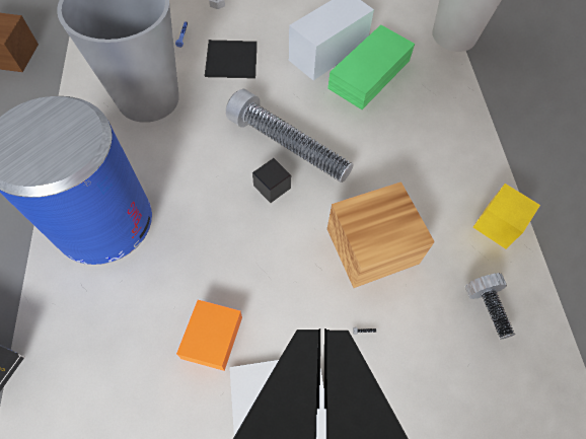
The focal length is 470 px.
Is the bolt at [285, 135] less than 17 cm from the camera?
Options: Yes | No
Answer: No
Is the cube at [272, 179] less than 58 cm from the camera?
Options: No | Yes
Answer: Yes
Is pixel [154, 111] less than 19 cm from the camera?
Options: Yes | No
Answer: No
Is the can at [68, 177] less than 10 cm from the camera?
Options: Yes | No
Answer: No
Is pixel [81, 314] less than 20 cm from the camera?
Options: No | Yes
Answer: No
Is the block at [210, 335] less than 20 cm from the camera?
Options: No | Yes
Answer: No
